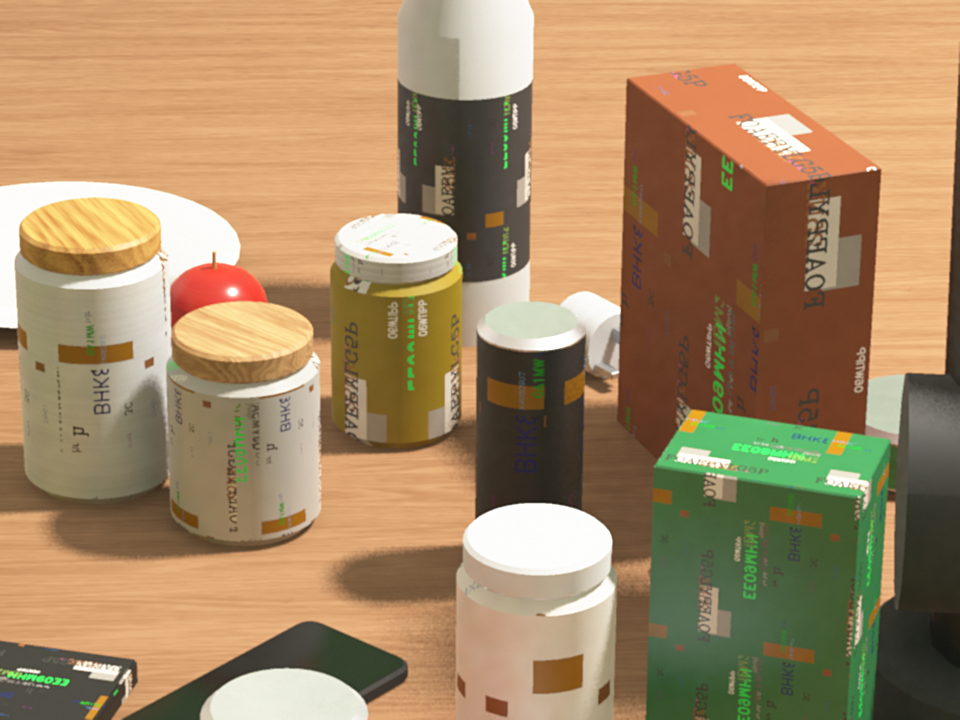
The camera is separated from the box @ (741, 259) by 6 ft.
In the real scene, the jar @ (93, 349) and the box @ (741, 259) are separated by 1 ft, point to point.
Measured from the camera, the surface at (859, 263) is 6 ft away.
